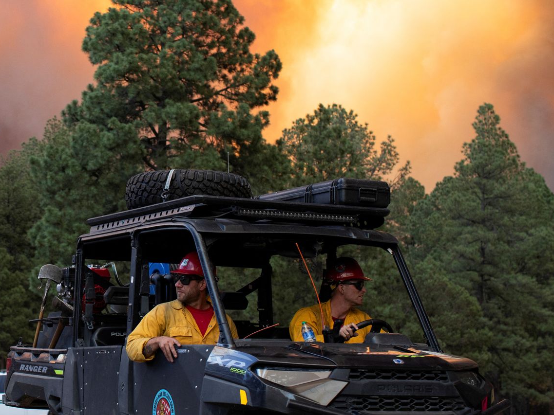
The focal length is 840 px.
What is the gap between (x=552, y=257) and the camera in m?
41.8

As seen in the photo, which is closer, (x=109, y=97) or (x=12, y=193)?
(x=109, y=97)

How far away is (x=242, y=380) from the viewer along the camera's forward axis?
4.70m

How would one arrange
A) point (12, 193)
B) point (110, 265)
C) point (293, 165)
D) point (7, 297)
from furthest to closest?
point (12, 193)
point (7, 297)
point (293, 165)
point (110, 265)

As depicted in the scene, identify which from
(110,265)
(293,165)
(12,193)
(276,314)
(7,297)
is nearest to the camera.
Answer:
(110,265)

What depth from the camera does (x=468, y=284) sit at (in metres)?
39.1

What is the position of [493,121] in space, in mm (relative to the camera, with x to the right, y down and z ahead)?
(11114, -4396, 43267)

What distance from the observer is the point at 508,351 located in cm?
3945

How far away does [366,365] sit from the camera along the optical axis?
486 cm

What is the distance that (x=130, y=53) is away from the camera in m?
24.2

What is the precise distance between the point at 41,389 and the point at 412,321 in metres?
22.3

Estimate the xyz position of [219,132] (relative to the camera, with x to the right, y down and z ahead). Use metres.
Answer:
(-1.64, -2.17, 24.18)

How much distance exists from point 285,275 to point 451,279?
59.6 ft

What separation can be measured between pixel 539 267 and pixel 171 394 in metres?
39.4

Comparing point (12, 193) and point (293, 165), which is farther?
point (12, 193)

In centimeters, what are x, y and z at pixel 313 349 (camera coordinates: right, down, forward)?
(22, 86, 511)

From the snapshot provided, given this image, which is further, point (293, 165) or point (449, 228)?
point (449, 228)

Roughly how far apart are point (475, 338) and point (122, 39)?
63.1 ft

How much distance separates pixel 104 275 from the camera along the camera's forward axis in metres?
8.14

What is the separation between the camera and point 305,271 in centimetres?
645

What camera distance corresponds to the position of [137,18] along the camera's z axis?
25.2 meters

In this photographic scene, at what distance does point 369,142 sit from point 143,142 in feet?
122

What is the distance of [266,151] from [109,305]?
17.2 metres
